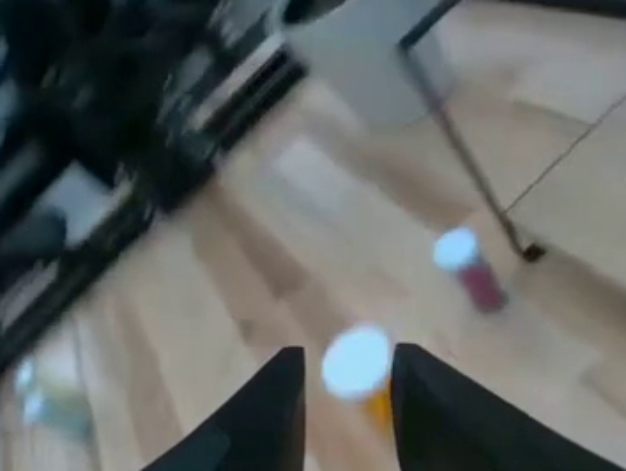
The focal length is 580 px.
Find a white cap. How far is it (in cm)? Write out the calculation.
Pixel: (458, 245)
Opposite edges: (435, 261), (477, 239)
Span in pixels = sqrt((477 - 435)**2 + (261 - 239)**2) = 47 px
Real span ~ 2.8 cm
Distance = focal length * real span / span in pixels = 580 * 2.8 / 47 = 34.6 cm
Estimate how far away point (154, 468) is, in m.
0.063
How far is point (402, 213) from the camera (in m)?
0.497
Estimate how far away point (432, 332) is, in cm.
40.3
